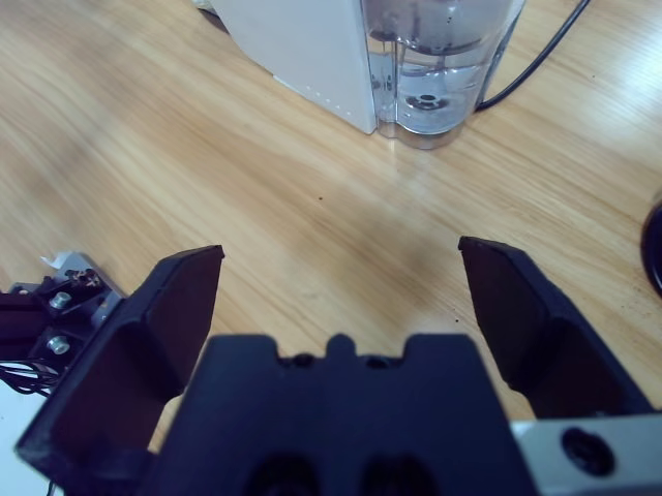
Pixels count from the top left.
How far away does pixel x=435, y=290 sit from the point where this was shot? about 10.1 inches
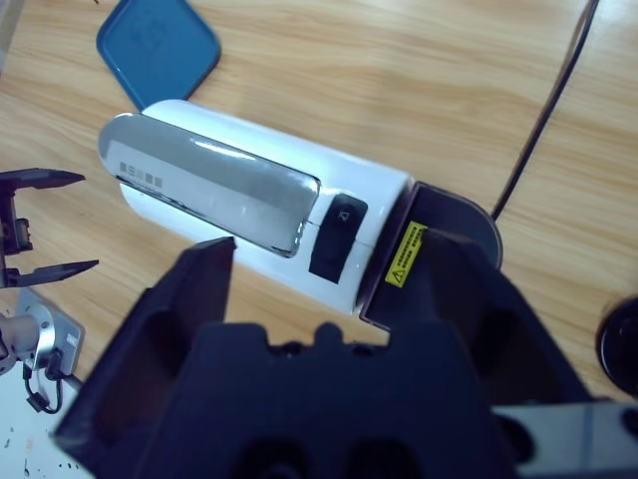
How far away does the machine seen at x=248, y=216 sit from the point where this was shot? about 7.0 inches
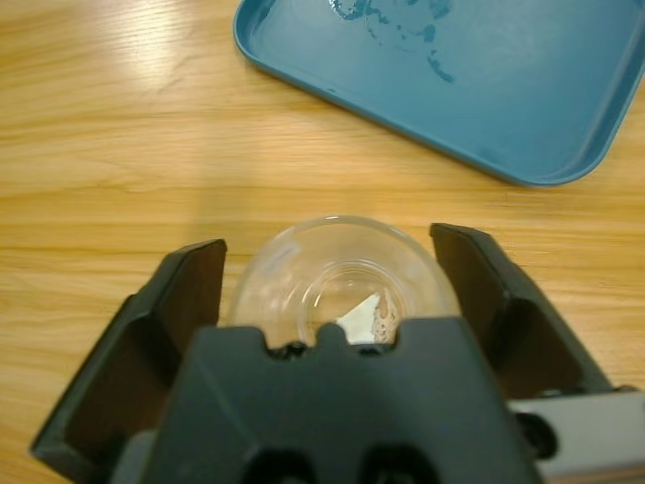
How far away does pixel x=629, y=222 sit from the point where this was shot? about 6.2 inches
